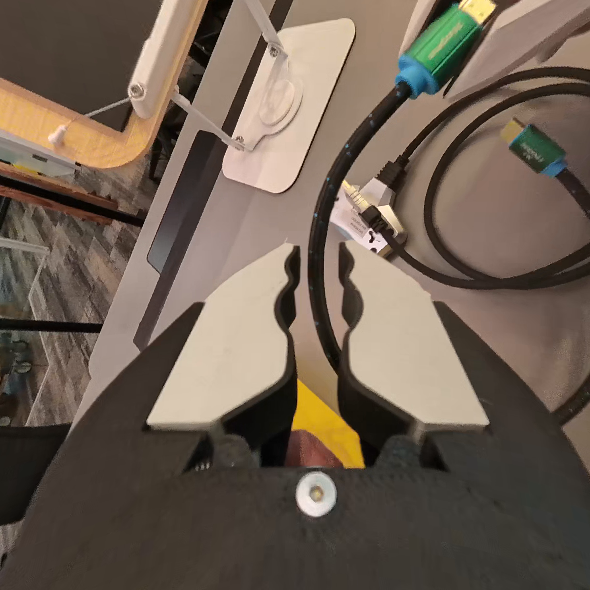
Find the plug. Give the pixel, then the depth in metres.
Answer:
(443, 43), 0.105 metres

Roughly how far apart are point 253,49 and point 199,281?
37.5 cm

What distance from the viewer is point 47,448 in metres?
0.94

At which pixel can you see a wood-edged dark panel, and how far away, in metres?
(40,121), 0.294 metres

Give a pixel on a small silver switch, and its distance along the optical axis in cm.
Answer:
[394,219], 27.7 cm

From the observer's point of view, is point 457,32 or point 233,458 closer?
point 233,458

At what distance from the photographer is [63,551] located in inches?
2.05

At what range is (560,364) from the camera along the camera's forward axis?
20.3 centimetres

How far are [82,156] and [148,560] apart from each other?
0.35 m

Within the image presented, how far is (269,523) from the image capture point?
49 millimetres

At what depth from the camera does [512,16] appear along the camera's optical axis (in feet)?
0.32

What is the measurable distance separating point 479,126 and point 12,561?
1.079 feet

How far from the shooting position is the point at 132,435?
0.214ft

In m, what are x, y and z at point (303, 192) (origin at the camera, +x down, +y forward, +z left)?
(-0.126, 0.377, -0.012)

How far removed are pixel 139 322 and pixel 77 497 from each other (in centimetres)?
58.5

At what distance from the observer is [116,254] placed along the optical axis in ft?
8.07

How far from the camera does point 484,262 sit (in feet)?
0.79

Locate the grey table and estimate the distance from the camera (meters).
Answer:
[515, 344], 0.221 meters

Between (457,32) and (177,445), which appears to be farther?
(457,32)

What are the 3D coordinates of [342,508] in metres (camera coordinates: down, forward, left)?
(0.031, 0.050, -0.007)

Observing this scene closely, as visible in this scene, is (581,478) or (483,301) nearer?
(581,478)
